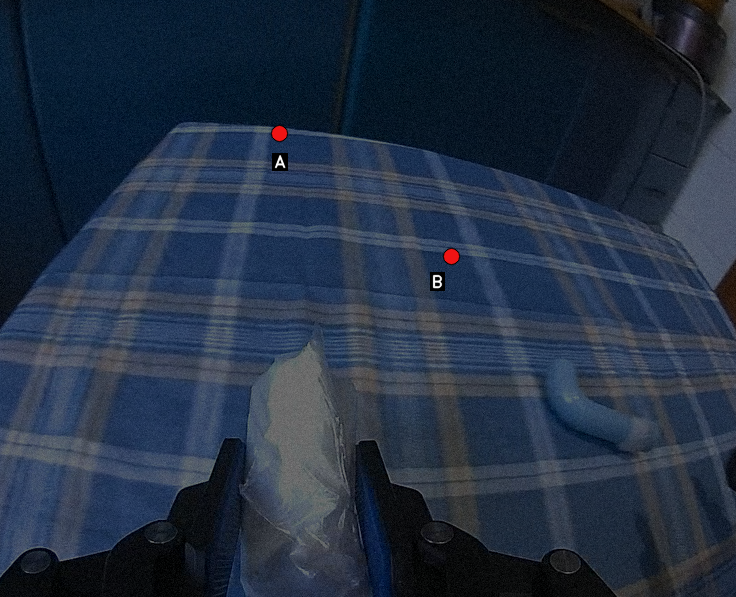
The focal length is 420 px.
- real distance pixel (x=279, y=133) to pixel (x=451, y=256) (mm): 198
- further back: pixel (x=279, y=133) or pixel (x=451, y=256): pixel (x=279, y=133)
